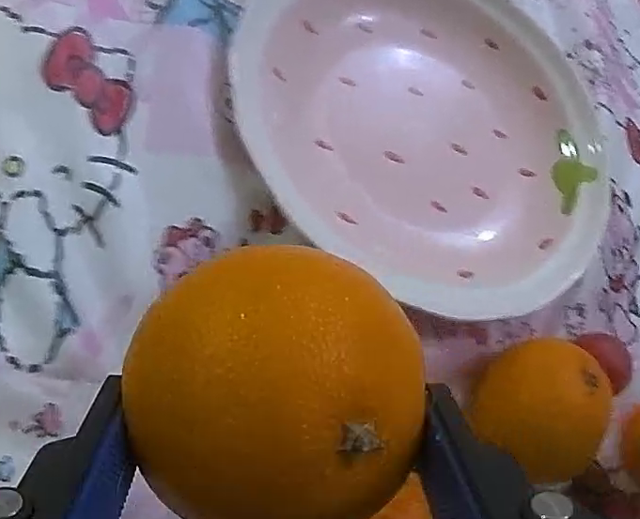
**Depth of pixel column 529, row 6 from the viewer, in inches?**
Roughly 13.2 in

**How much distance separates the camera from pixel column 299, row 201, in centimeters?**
Roughly 21.9 cm

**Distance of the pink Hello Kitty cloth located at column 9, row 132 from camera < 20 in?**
Yes

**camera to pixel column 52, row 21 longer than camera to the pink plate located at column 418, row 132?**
No

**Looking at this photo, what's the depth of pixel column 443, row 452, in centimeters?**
Roughly 9.6 cm

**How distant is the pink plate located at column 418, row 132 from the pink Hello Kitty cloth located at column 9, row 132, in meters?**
Roughly 0.186 m

